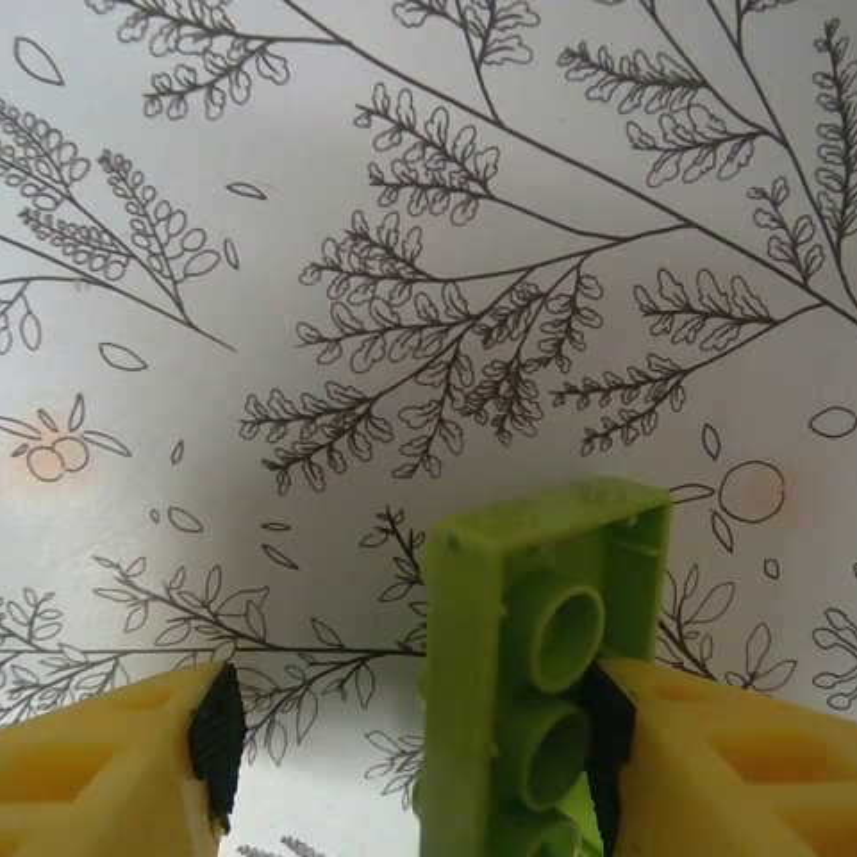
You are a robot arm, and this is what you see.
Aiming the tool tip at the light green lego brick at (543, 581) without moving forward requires 0.02 meters right and 0.02 meters up.
